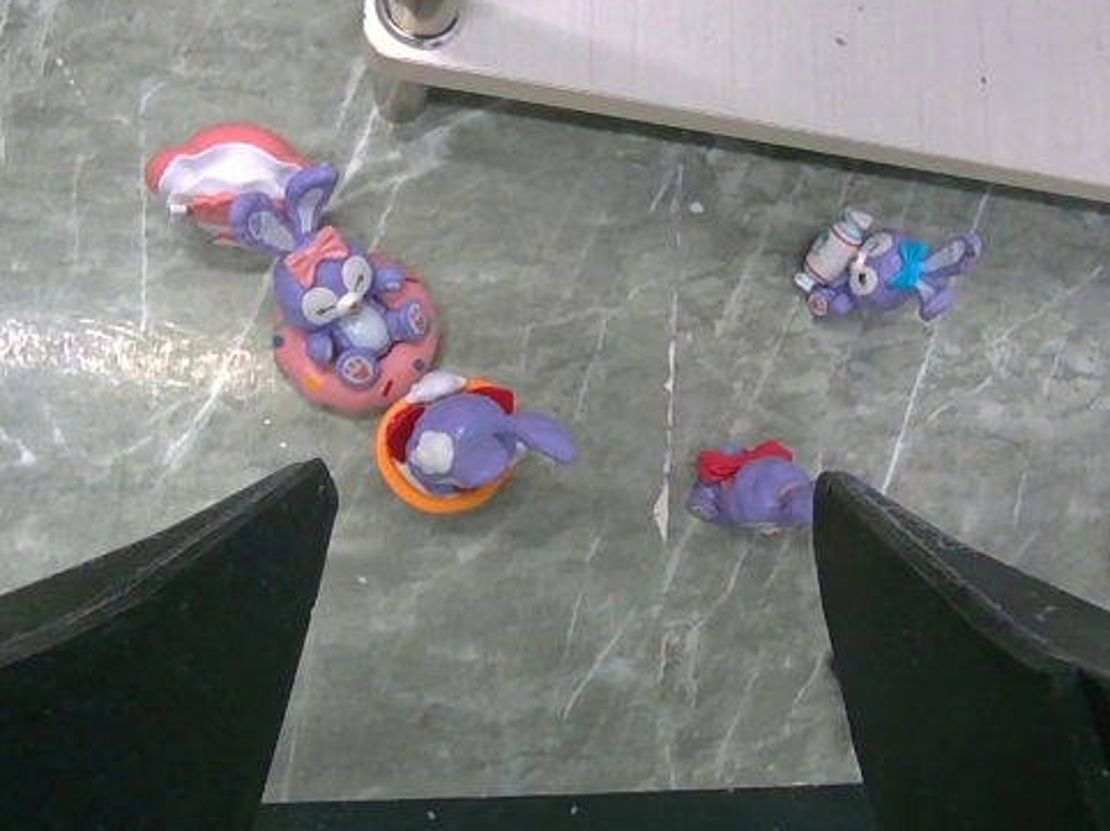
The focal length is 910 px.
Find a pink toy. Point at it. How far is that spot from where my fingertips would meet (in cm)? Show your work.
Where the fingertips would meet: pixel (568, 488), depth ≈ 14.9 cm
Pink toy: pixel (226, 162), depth ≈ 29.5 cm
Ahead = object depth - fingertip depth = 29.5 - 14.9 = 14.6 cm
Right of the fingertips ≈ -11.8 cm
Down from the fingertips ≈ -9.0 cm
Total distance = sqrt(ahead^2 + right^2 + down^2) = sqrt(14.6^2 + (-11.8)^2 + (-9.0)^2) = 20.8 cm
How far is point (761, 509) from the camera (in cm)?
35.2
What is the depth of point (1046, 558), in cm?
45.4
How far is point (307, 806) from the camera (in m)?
0.332
